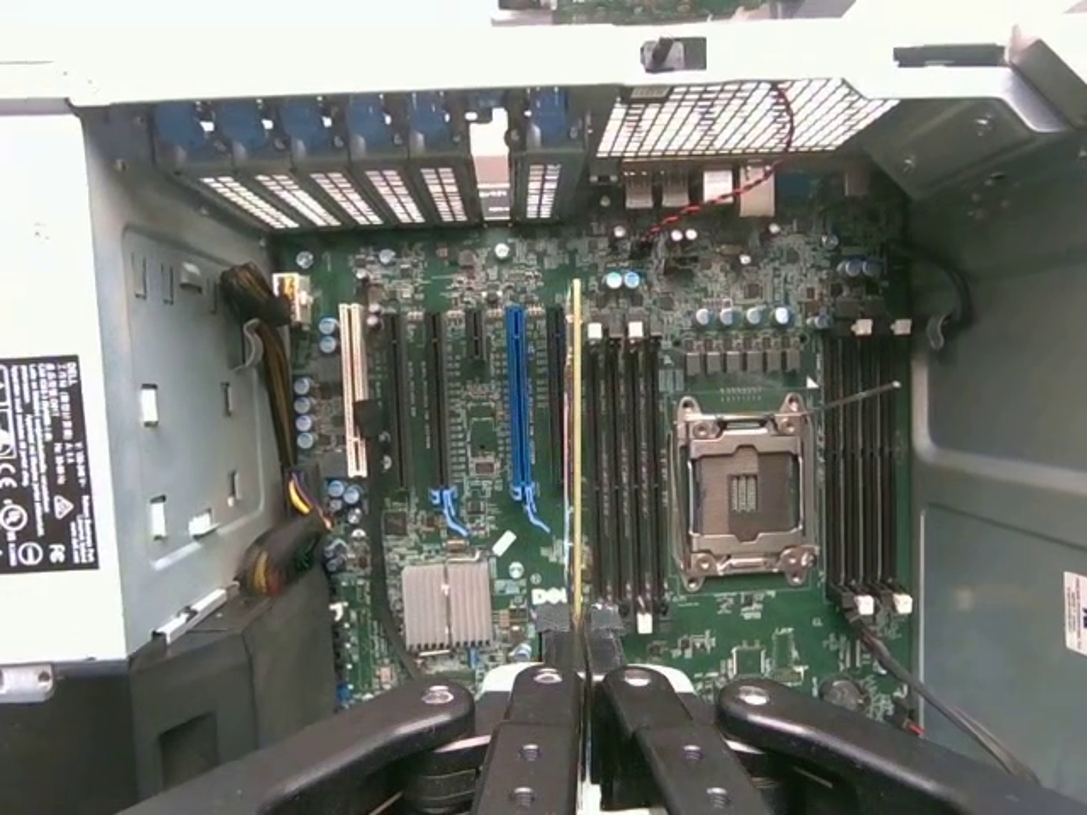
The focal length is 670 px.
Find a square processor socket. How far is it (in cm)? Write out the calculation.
Pixel: (744, 474)
Edges: (741, 415), (746, 572)
Span in the image = √((746 - 741)² + (572 - 415)²) = 157 px
Physical span ≈ 8.3 cm
Depth = focal length · physical span / span in the image = 670 · 8.3 / 157 = 35.4 cm
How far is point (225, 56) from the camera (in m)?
0.188
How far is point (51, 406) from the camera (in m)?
0.197
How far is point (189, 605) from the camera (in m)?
0.243
